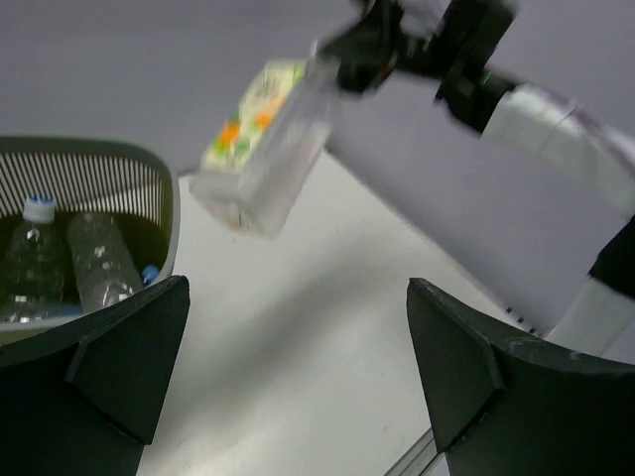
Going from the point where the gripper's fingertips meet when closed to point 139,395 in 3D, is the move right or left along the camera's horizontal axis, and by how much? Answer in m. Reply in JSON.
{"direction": "left", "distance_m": 0.043}

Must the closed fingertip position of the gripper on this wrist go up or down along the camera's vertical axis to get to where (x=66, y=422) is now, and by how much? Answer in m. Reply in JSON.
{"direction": "down", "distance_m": 0.020}

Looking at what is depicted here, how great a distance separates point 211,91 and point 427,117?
0.465 metres

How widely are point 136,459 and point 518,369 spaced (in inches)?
4.04

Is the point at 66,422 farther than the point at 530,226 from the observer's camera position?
No

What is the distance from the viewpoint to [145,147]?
43.6 centimetres

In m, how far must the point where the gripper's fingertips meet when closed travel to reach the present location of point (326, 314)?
0.574

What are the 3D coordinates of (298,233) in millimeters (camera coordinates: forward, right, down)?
(833, -25, -18)

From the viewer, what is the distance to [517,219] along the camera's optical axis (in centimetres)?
78.7

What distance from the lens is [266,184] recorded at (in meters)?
0.352

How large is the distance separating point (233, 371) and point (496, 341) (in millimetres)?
573

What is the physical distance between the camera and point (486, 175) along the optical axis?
80.3cm

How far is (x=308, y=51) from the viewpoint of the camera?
881mm

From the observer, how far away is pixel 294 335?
667 millimetres

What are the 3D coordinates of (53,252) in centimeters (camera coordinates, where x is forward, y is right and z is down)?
(45.1, -30.0, 1.2)

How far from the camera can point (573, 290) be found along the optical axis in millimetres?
753

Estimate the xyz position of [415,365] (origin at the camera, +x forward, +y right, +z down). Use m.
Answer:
(0.680, 0.184, 0.217)

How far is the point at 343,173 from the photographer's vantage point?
3.321 feet

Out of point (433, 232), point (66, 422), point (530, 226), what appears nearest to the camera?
point (66, 422)

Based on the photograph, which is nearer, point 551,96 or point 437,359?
point 437,359

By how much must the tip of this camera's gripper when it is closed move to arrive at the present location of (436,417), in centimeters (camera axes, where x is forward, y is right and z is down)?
(-3.6, 4.2, 3.5)

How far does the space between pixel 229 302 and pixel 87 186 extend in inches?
11.96

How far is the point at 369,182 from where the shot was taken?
1051 millimetres

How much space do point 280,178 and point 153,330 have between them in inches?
10.44

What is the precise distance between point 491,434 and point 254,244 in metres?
0.722

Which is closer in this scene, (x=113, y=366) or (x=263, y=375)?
(x=113, y=366)

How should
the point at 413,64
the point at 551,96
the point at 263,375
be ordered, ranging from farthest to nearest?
1. the point at 551,96
2. the point at 263,375
3. the point at 413,64
